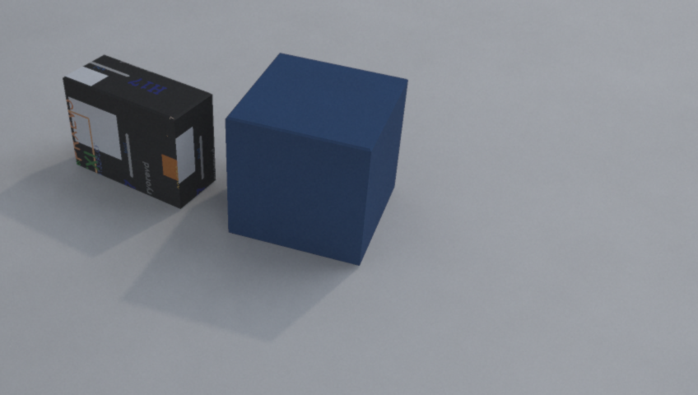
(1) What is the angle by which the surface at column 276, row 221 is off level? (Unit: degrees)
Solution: 90
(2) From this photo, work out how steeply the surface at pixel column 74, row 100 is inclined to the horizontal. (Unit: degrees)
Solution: 90
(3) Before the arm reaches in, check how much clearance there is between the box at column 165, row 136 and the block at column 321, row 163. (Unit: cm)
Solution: 2.0
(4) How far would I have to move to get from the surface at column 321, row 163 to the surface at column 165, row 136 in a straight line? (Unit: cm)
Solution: 7.0
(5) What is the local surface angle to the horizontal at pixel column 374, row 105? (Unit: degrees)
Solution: 0
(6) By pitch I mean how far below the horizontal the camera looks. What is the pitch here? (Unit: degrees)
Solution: 37
